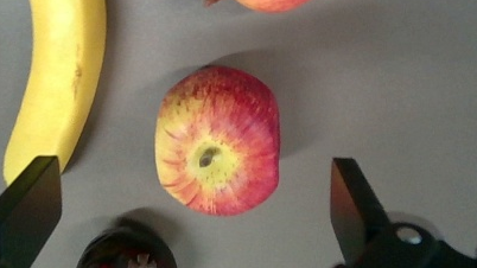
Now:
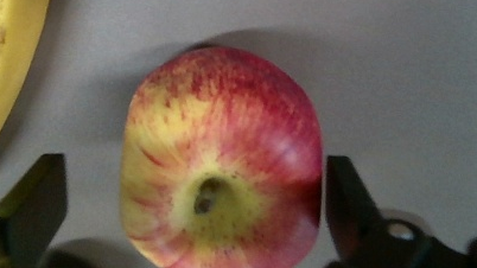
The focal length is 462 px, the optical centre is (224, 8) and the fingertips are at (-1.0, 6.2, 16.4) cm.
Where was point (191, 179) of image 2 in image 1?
[196, 146]
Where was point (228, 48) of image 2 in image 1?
[221, 66]
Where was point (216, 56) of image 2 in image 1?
[210, 73]
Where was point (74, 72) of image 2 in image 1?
[125, 91]
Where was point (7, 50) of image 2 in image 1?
[83, 80]
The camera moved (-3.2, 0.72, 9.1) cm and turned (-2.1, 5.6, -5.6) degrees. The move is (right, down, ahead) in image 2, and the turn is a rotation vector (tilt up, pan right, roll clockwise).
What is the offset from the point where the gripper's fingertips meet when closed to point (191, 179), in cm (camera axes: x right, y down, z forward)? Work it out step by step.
In image 1: (196, 146)
Lens distortion: small
Without the rotation = (196, 146) rotated by (2.1, -5.6, 5.6) degrees = (138, 124)
Disparity in y = 124 - 179 = -55 px
Pixels from centre = 124 - 8 = 116 px
Depth = (focal length × move down - pixels from centre × move ahead) / disparity = (462 × 0.72 - 116 × 9.1) / (-55) = (332.64 - 1055.6) / (-55) = -722.96 / (-55) = 13.1 cm
Right of the camera = (x - centre x) × depth / focal length = (191 - 224) × 13.1 / 462 = -0.9 cm
Down from the camera = (y - centre y) × depth / focal length = (179 - 8) × 13.1 / 462 = 4.8 cm
From the fingertips = (right, down, depth) - fingertips = (-0.9, 4.8, 13.1) - (-1.0, 6.2, 16.4) = (0.1, -1.4, -3.3) cm
Between the fingers? maybe
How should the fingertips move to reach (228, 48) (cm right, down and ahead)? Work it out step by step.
In image 1: (221, 66)
Lens distortion: small
Without the rotation = (221, 66) rotated by (2.1, -5.6, 5.6) degrees = (171, 46)
Disparity in x = 171 - 228 = -57 px
Pixels from centre = 171 - 224 = -53 px
Depth = (focal length × move right - pixels from centre × move ahead) / disparity = (462 × (-3.2) - (-53) × 9.1) / (-57) = (-1478.4 - (-482.3)) / (-57) = -996.1 / (-57) = 17.5 cm
Right of the camera = (x - centre x) × depth / focal length = (228 - 224) × 17.5 / 462 = 0.2 cm
Down from the camera = (y - centre y) × depth / focal length = (48 - 8) × 17.5 / 462 = 1.5 cm
From the fingertips = (right, down, depth) - fingertips = (0.2, 1.5, 17.5) - (-1.0, 6.2, 16.4) = (1.2, -4.7, 1.1) cm
Between the fingers? no
